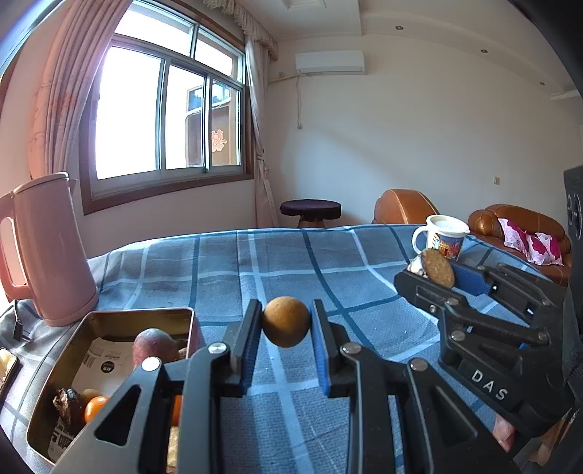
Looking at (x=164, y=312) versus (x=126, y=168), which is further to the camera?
(x=126, y=168)

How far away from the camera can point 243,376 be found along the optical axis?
0.071 metres

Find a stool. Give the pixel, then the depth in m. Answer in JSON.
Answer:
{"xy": [310, 210], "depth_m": 2.045}

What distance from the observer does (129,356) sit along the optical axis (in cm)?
18.7

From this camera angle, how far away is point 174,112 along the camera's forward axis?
4.130ft

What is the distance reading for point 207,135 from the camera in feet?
5.254

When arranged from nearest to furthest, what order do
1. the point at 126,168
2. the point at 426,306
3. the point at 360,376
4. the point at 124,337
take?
the point at 360,376 < the point at 426,306 < the point at 124,337 < the point at 126,168

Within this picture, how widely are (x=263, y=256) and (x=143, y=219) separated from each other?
1.081 m

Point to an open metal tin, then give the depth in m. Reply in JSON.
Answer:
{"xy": [145, 314], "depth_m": 0.205}

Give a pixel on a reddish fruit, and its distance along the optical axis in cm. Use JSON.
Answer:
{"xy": [153, 346], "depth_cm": 15.8}

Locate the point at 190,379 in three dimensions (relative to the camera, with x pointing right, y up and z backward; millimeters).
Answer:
(-32, -43, -60)

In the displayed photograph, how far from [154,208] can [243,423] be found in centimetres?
134.5

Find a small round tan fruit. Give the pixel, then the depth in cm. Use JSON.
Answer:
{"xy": [286, 322], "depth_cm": 10.4}

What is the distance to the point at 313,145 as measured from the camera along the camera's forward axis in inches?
91.40

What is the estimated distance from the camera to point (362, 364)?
68 millimetres

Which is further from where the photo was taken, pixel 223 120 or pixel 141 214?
pixel 223 120

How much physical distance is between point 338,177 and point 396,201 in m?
1.143

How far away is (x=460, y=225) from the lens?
0.364 metres

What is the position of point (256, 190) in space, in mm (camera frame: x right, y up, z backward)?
(-318, 654, -2399)

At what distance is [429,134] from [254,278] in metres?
2.587

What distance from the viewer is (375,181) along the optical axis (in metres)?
2.242

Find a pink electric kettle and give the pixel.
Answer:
[51, 251]
